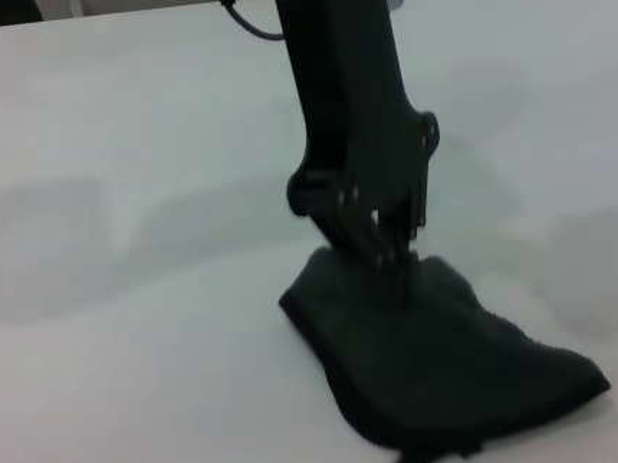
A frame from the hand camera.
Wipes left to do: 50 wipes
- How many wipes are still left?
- 50 wipes
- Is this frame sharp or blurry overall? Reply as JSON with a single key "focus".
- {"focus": "blurry"}
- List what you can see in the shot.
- A dark gripper, a dark cloth, a bit of dark cable at the top and a white surface.
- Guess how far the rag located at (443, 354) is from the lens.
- 41.8 centimetres
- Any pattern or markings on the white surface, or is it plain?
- It's plain, with just some soft grey shadows across it.
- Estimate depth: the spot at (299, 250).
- 48.4 centimetres
